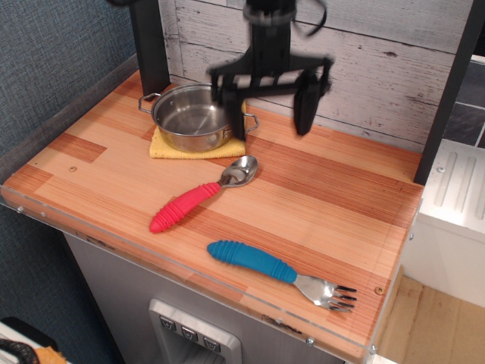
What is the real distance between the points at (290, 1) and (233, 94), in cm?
8.5
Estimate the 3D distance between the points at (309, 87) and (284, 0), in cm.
7.9
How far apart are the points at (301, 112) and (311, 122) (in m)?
0.01
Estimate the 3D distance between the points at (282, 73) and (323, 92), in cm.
4.7
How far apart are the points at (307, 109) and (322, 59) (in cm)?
4.3
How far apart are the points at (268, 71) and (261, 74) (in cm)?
0.6
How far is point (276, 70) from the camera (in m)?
0.37
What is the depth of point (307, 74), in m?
0.39
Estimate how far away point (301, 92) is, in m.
0.39
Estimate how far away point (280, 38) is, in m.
0.35
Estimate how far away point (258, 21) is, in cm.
33.7
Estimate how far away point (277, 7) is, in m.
0.33
